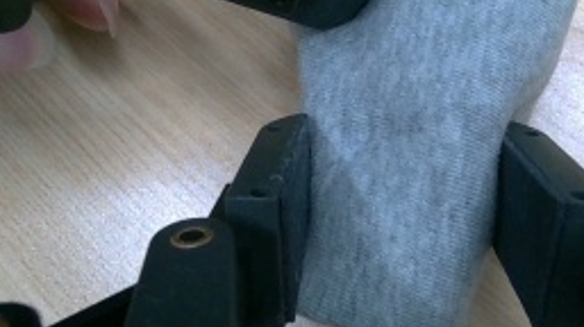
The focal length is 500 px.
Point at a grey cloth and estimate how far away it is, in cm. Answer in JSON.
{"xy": [421, 76], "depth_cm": 8.2}
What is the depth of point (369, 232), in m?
0.078
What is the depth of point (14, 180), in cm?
13.3
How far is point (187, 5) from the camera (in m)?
0.140
